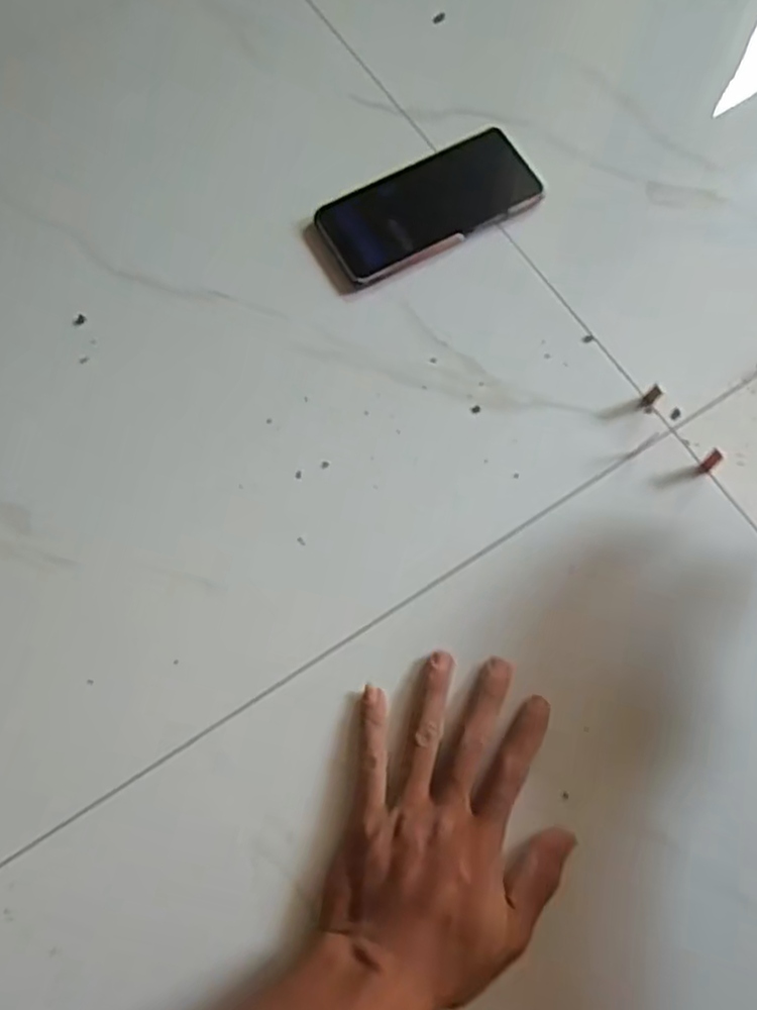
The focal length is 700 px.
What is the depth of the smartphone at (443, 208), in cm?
55.5
